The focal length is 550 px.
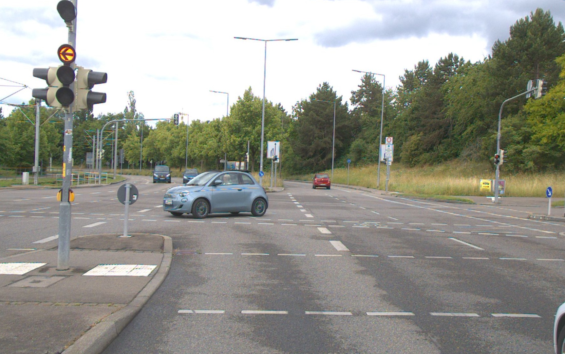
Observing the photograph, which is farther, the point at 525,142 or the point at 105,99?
the point at 525,142

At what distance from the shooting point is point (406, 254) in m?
10.3

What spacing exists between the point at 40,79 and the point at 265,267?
426 centimetres

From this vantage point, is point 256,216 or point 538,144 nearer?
point 256,216

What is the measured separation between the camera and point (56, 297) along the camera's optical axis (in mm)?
6436

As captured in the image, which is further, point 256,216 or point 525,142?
point 525,142

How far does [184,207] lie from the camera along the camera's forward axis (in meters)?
17.8

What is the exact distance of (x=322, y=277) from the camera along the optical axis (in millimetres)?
7976

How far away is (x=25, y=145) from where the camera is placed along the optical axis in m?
77.2

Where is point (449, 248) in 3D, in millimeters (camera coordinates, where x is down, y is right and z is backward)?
(1409, 3480, -11419)

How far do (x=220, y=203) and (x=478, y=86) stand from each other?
160 ft

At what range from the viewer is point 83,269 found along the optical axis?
27.0 ft

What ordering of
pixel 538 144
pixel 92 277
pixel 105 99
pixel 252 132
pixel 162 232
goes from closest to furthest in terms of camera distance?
pixel 92 277 < pixel 105 99 < pixel 162 232 < pixel 538 144 < pixel 252 132

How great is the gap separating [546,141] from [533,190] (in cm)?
1187

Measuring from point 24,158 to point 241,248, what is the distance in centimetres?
7646

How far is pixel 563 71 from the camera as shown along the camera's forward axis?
4791 centimetres

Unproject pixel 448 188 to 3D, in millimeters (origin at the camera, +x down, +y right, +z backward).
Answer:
(844, 12167, -40150)

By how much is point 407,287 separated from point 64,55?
5.57 meters

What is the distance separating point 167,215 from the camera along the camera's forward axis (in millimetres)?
18886

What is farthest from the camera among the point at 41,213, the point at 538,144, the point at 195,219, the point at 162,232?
the point at 538,144

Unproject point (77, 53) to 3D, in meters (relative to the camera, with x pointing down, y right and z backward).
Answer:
(-1.71, -2.97, -7.96)

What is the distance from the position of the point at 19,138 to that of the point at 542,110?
216 ft

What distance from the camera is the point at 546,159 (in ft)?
161
